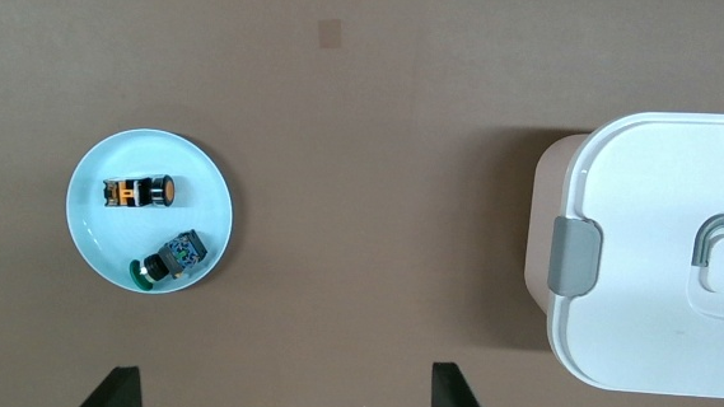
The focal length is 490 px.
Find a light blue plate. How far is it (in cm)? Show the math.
Position in the image: (111, 235)
Edge pixels: (66, 211), (232, 211)
Size in pixels = 232 − 66 = 166 px
Real size ≈ 18.5 cm
Depth = focal length × real size / size in pixels = 490 × 18.5 / 166 = 54.6 cm
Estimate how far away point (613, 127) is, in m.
0.388
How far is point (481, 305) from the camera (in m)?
0.563
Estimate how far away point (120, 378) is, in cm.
13.9
